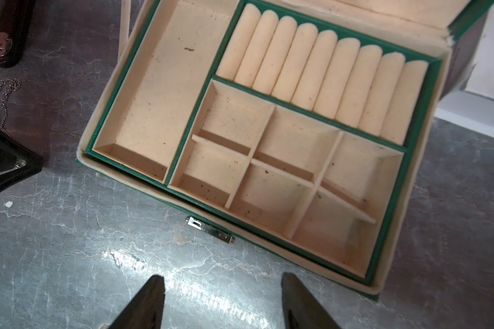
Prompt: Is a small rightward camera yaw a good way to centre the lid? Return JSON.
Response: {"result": "yes"}

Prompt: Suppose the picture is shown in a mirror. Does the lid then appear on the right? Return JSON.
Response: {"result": "no"}

